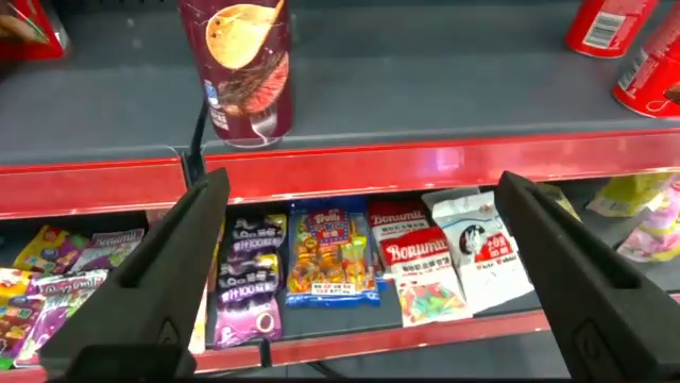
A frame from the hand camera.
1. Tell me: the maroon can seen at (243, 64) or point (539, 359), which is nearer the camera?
the maroon can seen at (243, 64)
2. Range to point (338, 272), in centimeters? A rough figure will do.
62 cm
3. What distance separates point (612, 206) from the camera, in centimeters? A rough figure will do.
74 cm
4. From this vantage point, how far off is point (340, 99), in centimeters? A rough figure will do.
31 cm
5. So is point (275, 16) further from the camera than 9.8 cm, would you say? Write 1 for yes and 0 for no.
1
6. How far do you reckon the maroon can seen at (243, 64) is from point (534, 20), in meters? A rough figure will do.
0.43 m
